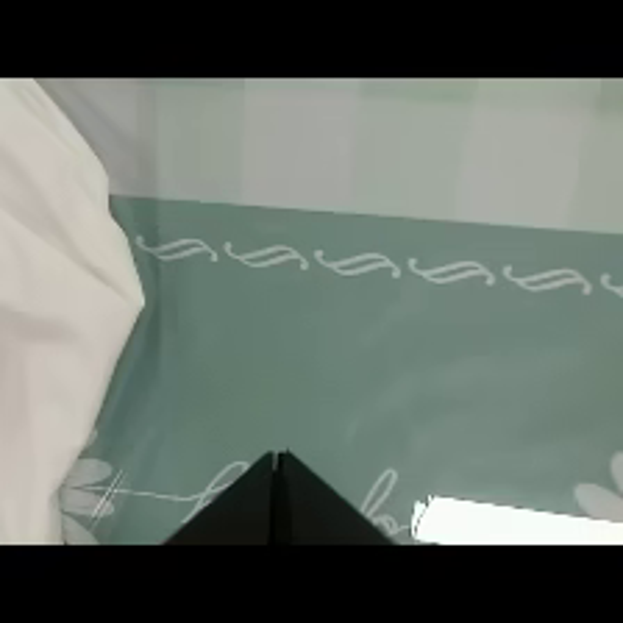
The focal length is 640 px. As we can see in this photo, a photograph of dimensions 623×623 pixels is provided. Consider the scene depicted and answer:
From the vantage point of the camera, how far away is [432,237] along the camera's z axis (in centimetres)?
24.5

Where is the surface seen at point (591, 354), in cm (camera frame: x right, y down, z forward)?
(12.6, 0.3, 25.2)

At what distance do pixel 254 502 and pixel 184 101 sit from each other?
0.516 ft

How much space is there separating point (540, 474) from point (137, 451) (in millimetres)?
178

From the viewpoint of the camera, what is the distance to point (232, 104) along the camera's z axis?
0.237 metres

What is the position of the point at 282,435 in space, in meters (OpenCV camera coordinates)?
(0.005, 0.039, 0.281)

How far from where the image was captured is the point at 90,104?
0.243m

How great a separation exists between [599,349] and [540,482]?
6.2 centimetres

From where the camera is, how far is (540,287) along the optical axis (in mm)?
246

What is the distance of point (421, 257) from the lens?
24.8cm

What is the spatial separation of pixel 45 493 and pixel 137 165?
145 mm

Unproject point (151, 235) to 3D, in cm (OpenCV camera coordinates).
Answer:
(-4.8, -4.5, 25.8)

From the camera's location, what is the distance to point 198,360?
27.4 centimetres

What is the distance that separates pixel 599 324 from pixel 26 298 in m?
0.226

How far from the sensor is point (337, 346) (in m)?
0.264

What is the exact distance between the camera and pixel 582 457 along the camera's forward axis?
26.7 centimetres

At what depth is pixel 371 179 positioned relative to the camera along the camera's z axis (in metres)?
0.240

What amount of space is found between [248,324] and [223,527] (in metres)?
0.137
